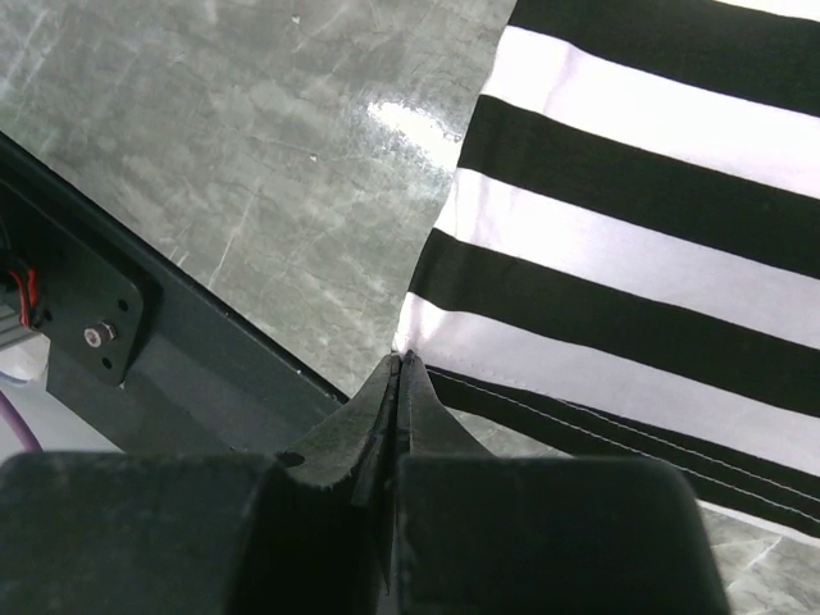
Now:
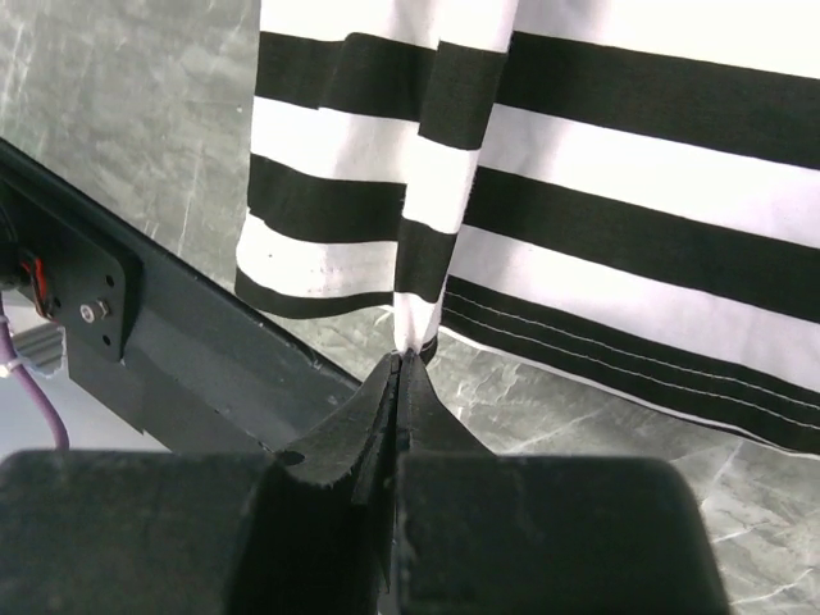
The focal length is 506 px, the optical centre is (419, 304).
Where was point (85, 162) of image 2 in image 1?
[104, 172]
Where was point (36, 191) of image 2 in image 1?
[35, 193]
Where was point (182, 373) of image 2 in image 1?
[194, 405]
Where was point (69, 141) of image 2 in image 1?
[87, 147]
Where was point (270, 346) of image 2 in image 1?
[307, 394]
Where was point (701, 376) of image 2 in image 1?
[759, 483]
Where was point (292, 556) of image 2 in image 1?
on the gripper
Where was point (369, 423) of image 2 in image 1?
on the gripper
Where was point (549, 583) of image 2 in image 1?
on the gripper
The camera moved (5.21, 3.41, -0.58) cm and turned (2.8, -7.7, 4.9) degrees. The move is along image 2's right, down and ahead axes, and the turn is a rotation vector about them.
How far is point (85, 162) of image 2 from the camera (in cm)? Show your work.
Match in image 1: (104, 172)
Lens distortion: small
With the camera's turn undone = (104, 172) rotated by (-2.8, 7.7, -4.9) degrees = (186, 229)
Shift in x = 186 − 85 = 101 px
Pixels from centre = 186 − 419 = -233 px
Depth = (focal length × move right − pixels from centre × move ahead) ÷ shift = (506 × 5.21 − (-233) × (-0.58)) ÷ 101 = (2636.26 − 135.14) ÷ 101 = 2501.12 ÷ 101 = 24.8 cm
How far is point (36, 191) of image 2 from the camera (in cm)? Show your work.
Match in image 1: (35, 193)
Lens distortion: small
With the camera's turn undone = (35, 193) rotated by (-2.8, 7.7, -4.9) degrees = (129, 254)
Shift in x = 129 − 36 = 93 px
Pixels from centre = 129 − 419 = -290 px
Depth = (focal length × move right − pixels from centre × move ahead) ÷ shift = (506 × 5.21 − (-290) × (-0.58)) ÷ 93 = (2636.26 − 168.2) ÷ 93 = 2468.06 ÷ 93 = 26.5 cm
